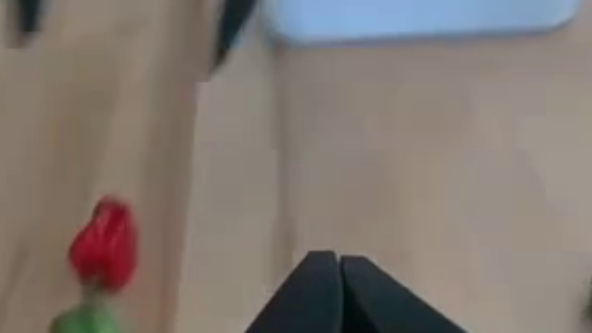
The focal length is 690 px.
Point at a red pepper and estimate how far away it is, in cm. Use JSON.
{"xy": [104, 241], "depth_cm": 26.8}
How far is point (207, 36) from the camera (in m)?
0.413
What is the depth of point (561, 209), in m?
0.289
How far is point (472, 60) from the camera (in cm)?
37.1
